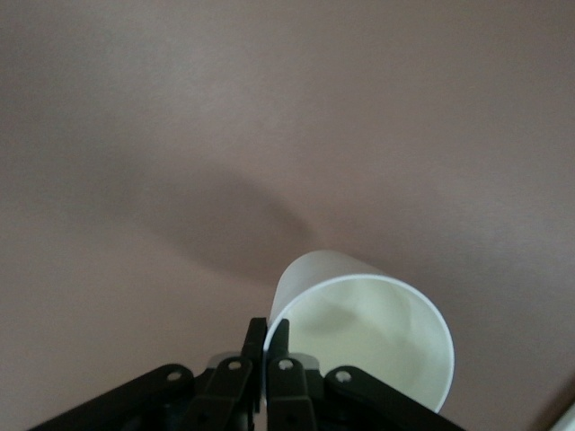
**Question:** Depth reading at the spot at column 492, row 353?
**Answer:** about 27.5cm

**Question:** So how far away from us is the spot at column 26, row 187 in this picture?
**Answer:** about 26.5cm

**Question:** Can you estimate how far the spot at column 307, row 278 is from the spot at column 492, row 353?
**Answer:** about 20.9cm

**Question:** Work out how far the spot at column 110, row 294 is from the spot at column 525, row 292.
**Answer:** about 32.6cm

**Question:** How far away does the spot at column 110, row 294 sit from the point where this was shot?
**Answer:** about 27.9cm

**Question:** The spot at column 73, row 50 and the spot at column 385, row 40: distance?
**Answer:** about 22.0cm

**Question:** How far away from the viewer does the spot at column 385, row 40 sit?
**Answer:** about 23.6cm

